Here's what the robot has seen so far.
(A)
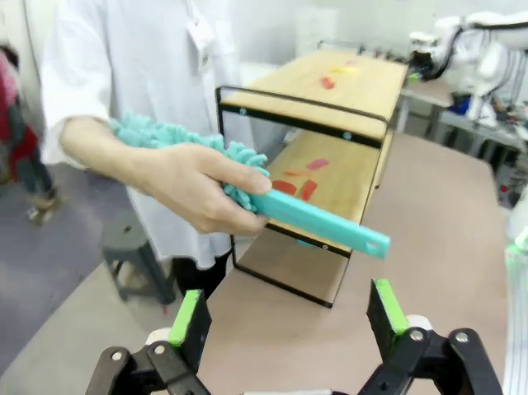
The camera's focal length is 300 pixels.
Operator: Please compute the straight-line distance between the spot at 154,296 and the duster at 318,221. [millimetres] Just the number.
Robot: 1418
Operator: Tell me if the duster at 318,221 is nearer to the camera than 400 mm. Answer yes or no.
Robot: yes
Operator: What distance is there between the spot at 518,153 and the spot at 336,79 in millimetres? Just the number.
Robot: 2030
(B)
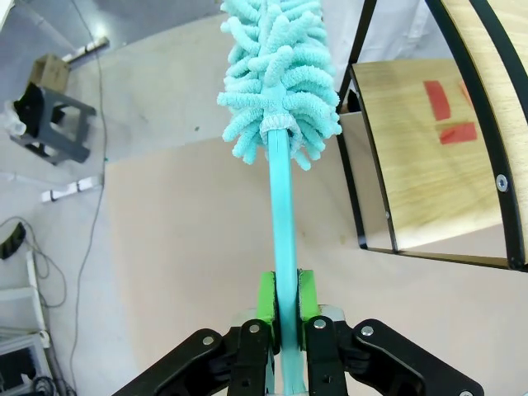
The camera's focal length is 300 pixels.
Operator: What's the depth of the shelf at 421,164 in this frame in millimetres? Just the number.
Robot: 273
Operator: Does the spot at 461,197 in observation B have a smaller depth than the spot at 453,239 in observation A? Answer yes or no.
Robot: yes
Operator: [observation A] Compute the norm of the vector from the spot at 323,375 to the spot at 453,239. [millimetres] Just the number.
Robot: 463
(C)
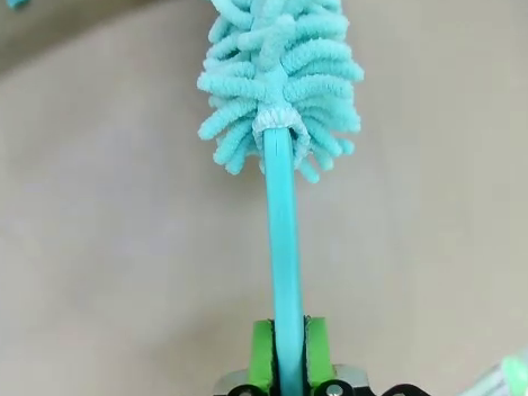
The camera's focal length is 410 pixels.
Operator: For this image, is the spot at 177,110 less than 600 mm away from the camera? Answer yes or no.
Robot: yes
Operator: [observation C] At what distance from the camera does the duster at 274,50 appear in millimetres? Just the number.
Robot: 132
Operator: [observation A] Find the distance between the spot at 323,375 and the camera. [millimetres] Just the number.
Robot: 424
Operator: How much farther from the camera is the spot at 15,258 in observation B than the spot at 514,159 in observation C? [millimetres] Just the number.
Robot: 1110
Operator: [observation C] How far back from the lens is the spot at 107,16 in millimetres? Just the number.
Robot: 302
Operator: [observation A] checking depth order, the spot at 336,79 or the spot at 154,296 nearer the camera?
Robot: spot at 336,79
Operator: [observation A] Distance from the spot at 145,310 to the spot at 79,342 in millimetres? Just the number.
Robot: 418
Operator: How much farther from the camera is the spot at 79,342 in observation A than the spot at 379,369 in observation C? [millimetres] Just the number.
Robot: 919
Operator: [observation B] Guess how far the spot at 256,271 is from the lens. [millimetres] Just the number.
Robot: 436
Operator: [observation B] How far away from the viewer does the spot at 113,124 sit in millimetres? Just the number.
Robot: 1504
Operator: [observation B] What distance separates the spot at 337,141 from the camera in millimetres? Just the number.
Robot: 446
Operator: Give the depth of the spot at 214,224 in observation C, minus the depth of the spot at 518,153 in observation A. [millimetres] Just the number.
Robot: -1267
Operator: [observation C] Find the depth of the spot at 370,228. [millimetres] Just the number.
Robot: 317
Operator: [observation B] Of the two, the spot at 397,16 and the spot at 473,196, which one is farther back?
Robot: spot at 397,16
